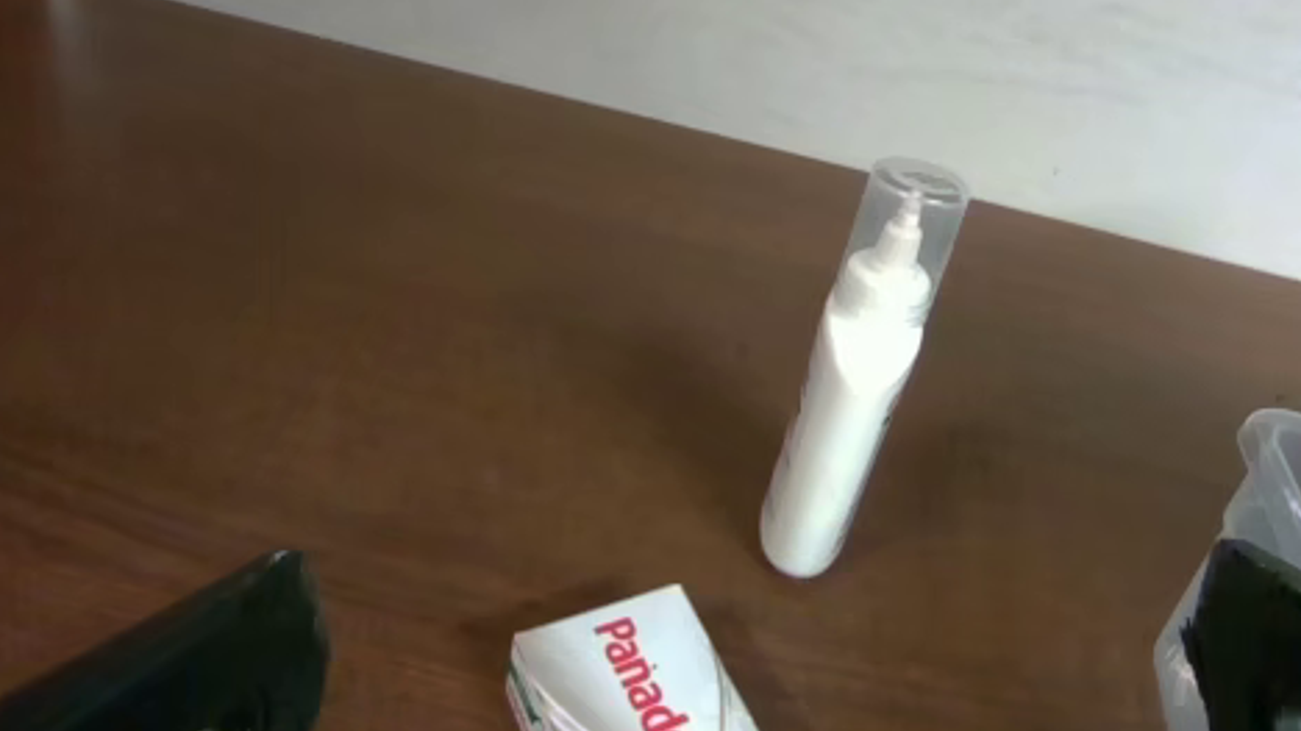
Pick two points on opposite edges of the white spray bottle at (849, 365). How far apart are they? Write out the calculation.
True size ≈ 2.7 cm
Edge pixels: (816, 354), (903, 383)
Size in the image = √((903 − 816)² + (383 − 354)²) = 92 px
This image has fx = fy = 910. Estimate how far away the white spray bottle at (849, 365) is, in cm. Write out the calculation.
Distance from the camera = focal length × true size / size in the image = 910 × 2.7 / 92 = 26.7 cm
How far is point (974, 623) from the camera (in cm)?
31.1
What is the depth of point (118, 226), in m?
0.399
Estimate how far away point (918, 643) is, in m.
0.298
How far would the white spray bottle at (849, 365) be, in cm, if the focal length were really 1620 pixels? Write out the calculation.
Distance from the camera = focal length × true size / size in the image = 1620 × 2.7 / 92 = 47.5 cm
